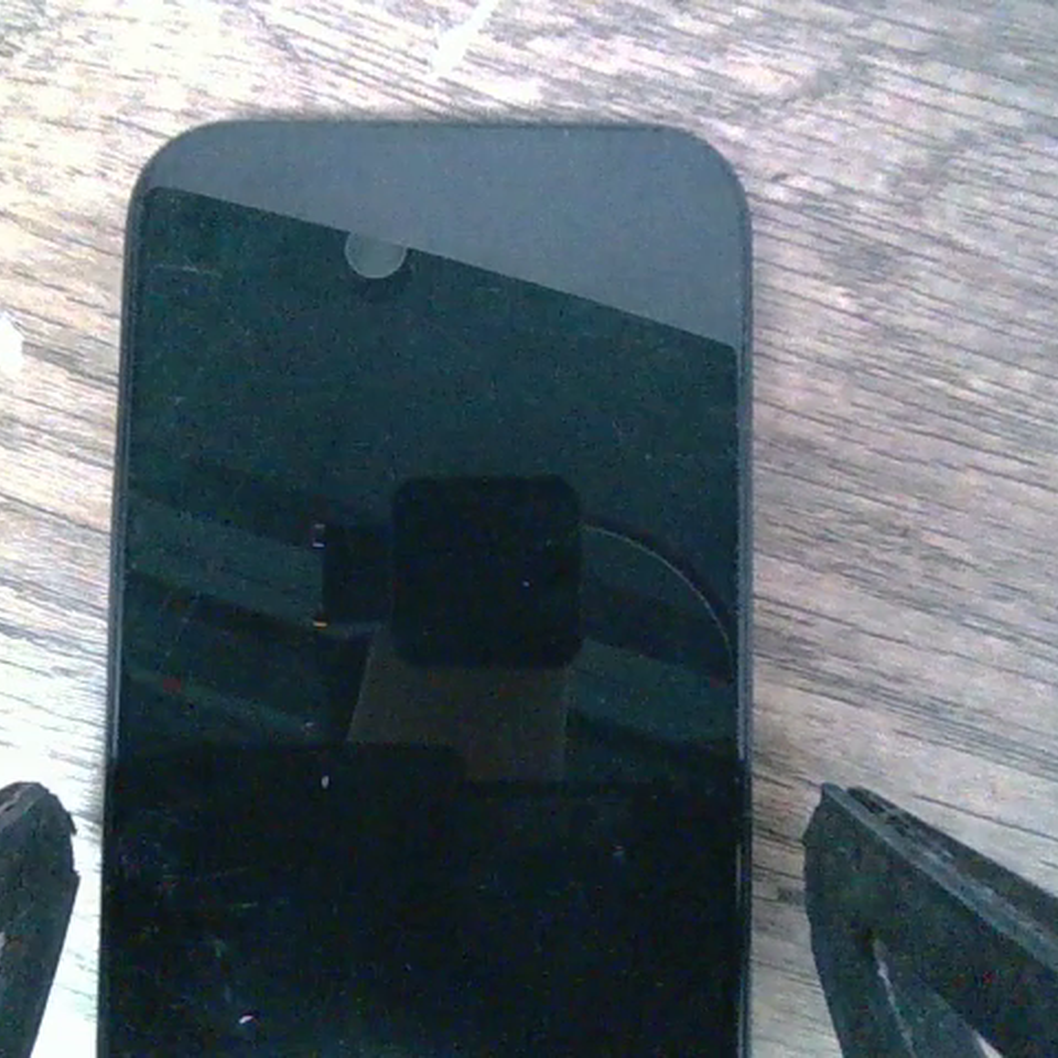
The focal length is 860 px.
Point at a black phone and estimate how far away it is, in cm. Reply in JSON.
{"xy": [430, 772], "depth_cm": 9.5}
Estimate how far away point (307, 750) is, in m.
0.10
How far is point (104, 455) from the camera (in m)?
0.10
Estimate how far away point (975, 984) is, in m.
0.07
